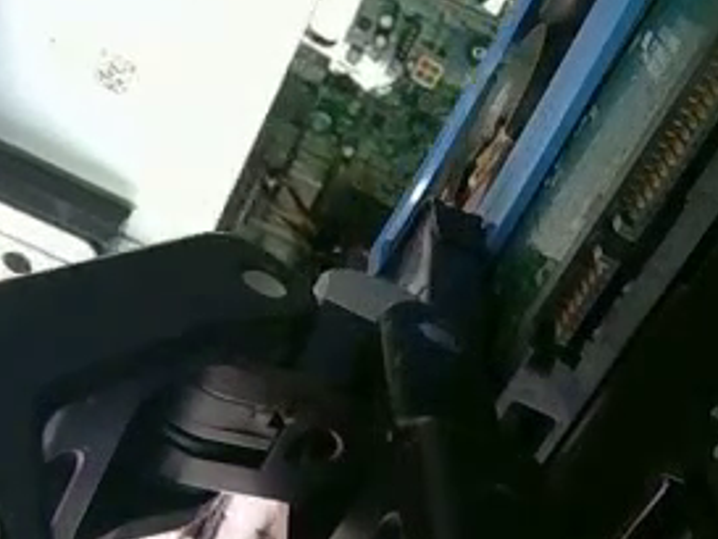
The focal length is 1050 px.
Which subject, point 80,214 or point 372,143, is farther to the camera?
point 372,143

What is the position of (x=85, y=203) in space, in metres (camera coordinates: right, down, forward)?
(-0.076, -0.018, 0.304)

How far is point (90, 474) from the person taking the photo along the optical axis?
9.6 cm

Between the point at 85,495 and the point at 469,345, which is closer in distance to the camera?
the point at 85,495

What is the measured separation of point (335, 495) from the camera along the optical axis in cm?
10.9

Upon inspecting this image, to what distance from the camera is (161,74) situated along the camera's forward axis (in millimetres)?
292

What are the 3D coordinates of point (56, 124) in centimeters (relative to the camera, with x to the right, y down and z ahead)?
(-8.2, -3.9, 30.1)

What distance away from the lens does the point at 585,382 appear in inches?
4.72

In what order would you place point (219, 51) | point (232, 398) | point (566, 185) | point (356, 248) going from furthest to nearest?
point (356, 248), point (219, 51), point (566, 185), point (232, 398)

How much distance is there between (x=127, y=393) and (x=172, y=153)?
0.696 ft

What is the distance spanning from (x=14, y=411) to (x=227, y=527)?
0.482m

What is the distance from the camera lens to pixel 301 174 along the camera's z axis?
447 mm

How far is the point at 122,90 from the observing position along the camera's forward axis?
0.295 metres

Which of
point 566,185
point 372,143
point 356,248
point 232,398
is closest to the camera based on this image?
point 232,398

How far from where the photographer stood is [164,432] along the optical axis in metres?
0.104

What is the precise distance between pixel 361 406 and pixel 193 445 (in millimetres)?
19

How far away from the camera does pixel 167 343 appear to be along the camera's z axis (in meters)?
0.098

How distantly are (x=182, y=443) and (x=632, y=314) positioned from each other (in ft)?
0.168

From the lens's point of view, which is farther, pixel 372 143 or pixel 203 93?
pixel 372 143

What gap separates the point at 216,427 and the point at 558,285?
0.139ft

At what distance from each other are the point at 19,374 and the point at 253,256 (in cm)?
3.7

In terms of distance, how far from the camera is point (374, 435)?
0.364ft

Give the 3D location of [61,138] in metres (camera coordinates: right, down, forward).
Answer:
(-0.081, -0.035, 0.302)
